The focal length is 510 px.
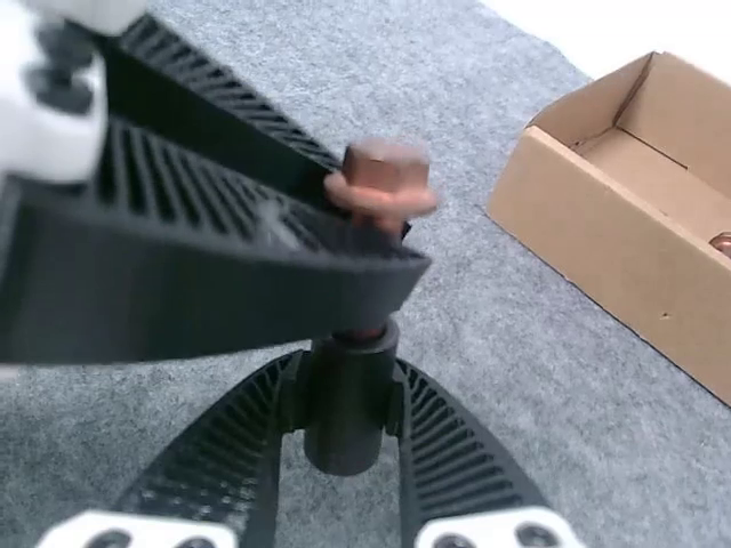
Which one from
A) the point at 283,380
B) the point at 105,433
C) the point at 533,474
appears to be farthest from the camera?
the point at 533,474

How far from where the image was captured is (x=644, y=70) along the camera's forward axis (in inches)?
15.42

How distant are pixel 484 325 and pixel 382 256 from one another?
0.202 m

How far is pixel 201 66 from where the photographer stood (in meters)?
0.092

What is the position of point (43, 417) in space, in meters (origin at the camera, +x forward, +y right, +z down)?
(0.206, -0.132, 0.057)

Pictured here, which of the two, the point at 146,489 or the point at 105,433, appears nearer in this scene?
the point at 146,489

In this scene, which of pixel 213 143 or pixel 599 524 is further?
pixel 599 524

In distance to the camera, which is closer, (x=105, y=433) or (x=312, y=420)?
(x=312, y=420)

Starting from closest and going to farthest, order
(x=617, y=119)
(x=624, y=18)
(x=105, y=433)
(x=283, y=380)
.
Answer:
1. (x=283, y=380)
2. (x=105, y=433)
3. (x=617, y=119)
4. (x=624, y=18)

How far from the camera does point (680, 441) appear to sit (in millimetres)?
258

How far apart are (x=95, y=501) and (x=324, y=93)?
29.2cm

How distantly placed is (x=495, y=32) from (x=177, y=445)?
49.9 centimetres

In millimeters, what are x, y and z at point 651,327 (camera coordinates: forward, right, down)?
(284, 151, 29)

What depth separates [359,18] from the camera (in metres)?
0.454

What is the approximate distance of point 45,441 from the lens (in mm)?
201

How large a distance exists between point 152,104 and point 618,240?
0.251m

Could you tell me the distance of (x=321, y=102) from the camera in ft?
1.206

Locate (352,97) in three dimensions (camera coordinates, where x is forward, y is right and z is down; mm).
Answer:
(379, -18, -130)

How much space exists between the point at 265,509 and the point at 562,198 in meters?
0.247

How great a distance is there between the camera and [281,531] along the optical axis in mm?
198

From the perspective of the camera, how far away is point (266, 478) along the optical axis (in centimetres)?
8.9

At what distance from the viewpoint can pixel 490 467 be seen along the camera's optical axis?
0.292ft

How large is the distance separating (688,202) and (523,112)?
0.140 meters
